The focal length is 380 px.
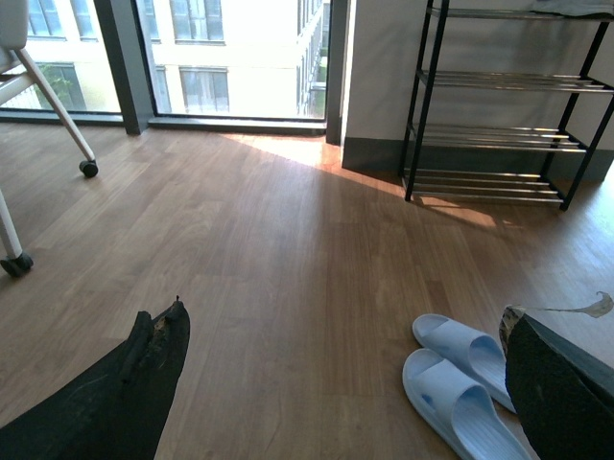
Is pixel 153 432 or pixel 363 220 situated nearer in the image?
pixel 153 432

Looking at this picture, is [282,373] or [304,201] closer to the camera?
[282,373]

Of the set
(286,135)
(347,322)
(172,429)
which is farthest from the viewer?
(286,135)

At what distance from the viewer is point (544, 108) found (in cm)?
121.3

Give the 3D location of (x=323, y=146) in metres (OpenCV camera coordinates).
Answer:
(0.069, -0.358, 1.539)

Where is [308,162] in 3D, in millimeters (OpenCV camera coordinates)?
(7, -268, 1409)

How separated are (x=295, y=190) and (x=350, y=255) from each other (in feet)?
1.215

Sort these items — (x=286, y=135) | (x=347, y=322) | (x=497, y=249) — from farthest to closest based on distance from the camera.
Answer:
1. (x=286, y=135)
2. (x=497, y=249)
3. (x=347, y=322)

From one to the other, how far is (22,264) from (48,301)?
15.1cm

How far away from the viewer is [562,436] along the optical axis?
3.05 inches

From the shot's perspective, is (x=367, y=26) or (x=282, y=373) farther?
(x=367, y=26)

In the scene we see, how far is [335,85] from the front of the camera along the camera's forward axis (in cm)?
142.7

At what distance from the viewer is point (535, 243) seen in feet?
3.321

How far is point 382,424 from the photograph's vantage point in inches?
23.72

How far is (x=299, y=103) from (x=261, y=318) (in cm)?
120.2

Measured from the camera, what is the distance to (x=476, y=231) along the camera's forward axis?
1055 millimetres

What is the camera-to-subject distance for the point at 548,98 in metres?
1.195

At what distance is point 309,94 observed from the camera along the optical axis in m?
1.691

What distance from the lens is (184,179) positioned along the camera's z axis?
4.207ft

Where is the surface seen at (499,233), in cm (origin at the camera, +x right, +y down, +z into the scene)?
(53.1, -0.5, 104.8)

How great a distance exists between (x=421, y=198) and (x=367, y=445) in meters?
0.809

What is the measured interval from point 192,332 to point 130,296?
7.19 inches

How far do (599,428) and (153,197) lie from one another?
123.0 cm
